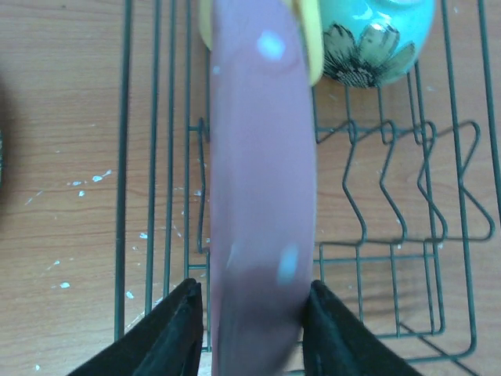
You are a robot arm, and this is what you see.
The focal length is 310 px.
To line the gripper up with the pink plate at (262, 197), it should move 0.002 m to the right and 0.032 m up.
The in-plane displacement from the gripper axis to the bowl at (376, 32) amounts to 0.088 m to the right and 0.070 m up.
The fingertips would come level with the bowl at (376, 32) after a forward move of 0.180 m.
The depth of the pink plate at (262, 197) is 0.083 m.
